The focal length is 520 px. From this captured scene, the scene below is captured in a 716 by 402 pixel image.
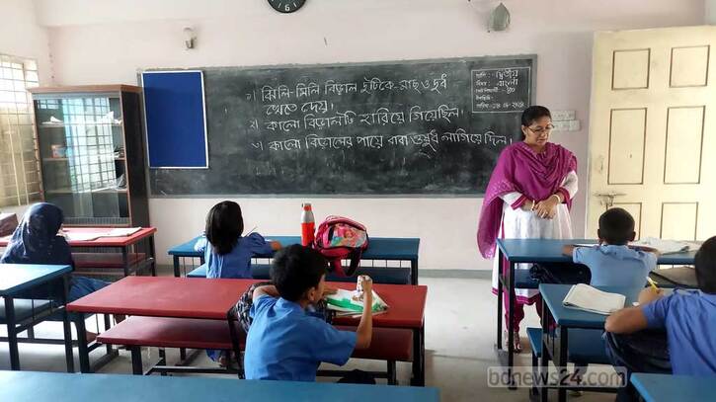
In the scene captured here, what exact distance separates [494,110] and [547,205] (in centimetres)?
169

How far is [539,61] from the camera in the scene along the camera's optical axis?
4.43 m

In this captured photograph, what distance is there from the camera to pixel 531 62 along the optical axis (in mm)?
4426

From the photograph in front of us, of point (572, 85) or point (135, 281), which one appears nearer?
point (135, 281)

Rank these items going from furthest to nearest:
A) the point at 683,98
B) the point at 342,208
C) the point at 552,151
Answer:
the point at 342,208 > the point at 683,98 > the point at 552,151

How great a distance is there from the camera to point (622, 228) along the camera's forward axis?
7.41 feet

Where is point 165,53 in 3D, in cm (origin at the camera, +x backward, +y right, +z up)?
(-493, -182, 139)

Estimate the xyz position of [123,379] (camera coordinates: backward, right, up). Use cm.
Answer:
(-151, -68, -52)

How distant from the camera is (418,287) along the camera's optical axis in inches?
90.8

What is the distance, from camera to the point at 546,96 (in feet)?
14.6

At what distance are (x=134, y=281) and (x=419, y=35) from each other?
10.4 ft

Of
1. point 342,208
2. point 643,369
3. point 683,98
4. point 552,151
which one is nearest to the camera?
point 643,369

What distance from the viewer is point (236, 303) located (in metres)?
2.12

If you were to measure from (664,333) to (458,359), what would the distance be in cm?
164

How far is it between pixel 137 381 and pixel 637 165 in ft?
13.0

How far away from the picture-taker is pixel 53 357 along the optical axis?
3.29 m

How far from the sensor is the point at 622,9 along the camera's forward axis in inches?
168

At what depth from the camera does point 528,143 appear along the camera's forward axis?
3.14 meters

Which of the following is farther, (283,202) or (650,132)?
(283,202)

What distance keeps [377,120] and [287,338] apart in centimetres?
337

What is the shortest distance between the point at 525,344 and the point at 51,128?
470 centimetres

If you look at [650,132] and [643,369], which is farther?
[650,132]

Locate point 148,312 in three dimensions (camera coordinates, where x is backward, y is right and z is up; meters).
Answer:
(-2.13, -0.86, -0.46)
